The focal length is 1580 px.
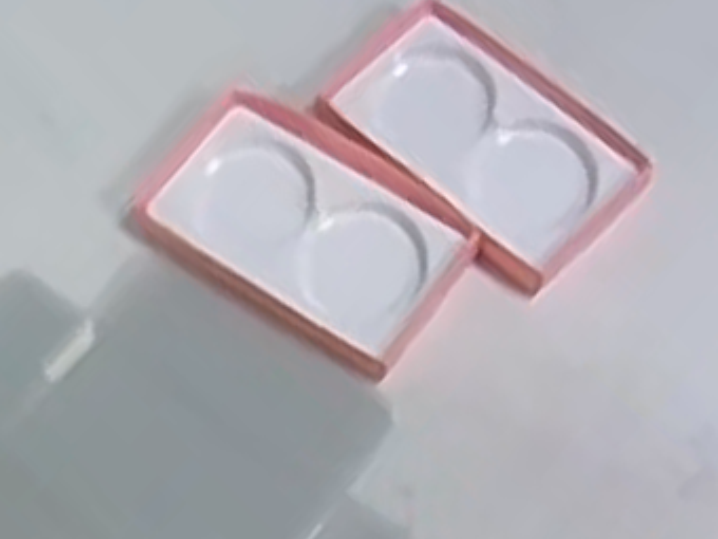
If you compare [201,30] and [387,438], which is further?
[201,30]

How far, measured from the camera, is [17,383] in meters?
0.726

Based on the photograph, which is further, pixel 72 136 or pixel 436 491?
pixel 72 136

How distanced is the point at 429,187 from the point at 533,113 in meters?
0.067

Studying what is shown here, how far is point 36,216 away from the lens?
753mm

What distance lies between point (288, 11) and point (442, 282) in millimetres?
172

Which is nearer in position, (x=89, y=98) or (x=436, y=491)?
(x=436, y=491)

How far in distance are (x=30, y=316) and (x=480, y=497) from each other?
22.8 cm

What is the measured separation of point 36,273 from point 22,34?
121mm

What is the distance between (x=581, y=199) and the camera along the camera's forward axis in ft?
2.435

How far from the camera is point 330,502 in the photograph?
0.692 meters

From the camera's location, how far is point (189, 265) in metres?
0.741

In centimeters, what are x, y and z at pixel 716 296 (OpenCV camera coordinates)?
(16.4, 1.3, 72.9)

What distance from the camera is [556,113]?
30.17 inches

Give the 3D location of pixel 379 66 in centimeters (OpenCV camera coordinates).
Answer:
(1.0, -9.9, 77.7)

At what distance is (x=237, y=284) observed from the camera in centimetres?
73.2

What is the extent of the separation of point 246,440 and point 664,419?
189 mm

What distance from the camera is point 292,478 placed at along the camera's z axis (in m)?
0.699

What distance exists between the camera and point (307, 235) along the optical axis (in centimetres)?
73.7

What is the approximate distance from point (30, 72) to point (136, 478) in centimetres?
21.0

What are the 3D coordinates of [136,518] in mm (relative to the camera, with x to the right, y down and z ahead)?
(-100, 111, 698)
